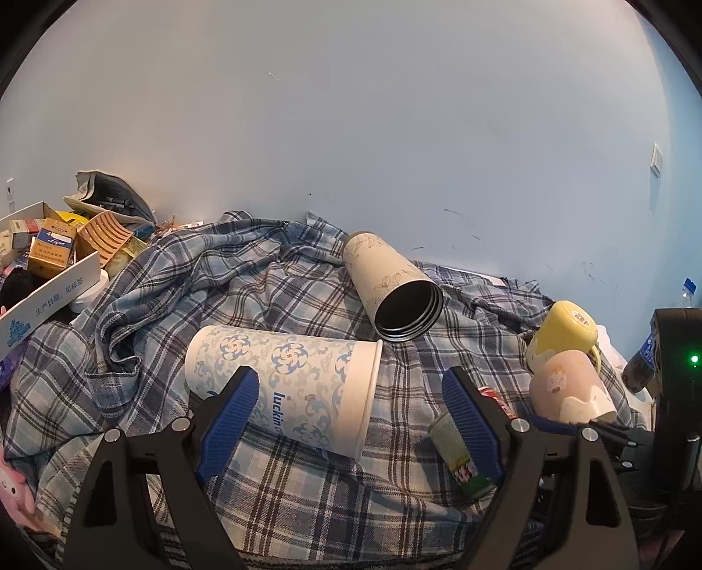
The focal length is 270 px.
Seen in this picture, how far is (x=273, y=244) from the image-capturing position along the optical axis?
0.400 meters

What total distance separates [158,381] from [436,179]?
1.562ft

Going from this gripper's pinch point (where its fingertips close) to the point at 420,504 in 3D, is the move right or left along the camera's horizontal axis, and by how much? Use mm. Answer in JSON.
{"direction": "right", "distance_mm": 47}

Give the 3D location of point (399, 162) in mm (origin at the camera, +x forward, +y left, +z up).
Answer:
(401, -79, 219)

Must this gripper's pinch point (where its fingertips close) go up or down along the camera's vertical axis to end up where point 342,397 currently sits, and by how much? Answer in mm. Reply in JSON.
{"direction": "down", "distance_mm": 21}

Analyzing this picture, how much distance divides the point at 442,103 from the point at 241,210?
393mm

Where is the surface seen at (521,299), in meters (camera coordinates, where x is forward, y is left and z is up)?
(0.415, -0.307, -0.007)

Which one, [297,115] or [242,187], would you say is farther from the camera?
[242,187]

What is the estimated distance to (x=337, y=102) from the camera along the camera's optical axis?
0.341 m

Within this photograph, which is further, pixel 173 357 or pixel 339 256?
pixel 339 256

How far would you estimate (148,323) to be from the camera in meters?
0.199

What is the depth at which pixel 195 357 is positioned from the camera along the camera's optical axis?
16.1 cm

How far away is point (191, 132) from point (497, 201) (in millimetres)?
572

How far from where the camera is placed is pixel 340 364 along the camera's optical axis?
0.498 feet

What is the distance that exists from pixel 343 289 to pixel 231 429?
11.38 inches

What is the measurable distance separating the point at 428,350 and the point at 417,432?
0.361 ft

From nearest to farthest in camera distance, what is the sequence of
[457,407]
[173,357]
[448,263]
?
[457,407] → [173,357] → [448,263]

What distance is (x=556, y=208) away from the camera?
435mm

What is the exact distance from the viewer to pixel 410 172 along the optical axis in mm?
411

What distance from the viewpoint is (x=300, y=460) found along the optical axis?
16.9cm

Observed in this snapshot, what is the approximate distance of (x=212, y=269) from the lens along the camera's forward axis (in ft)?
0.993

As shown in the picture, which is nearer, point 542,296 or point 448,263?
point 542,296

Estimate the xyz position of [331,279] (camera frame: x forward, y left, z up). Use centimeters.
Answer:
(37.9, 2.8, 2.3)

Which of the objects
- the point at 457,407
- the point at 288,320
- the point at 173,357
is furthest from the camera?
the point at 288,320

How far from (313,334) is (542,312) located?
14.76 inches

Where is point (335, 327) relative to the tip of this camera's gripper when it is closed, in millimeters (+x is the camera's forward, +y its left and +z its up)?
(171, 17, -1)

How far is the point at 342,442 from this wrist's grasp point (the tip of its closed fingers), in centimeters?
5.1
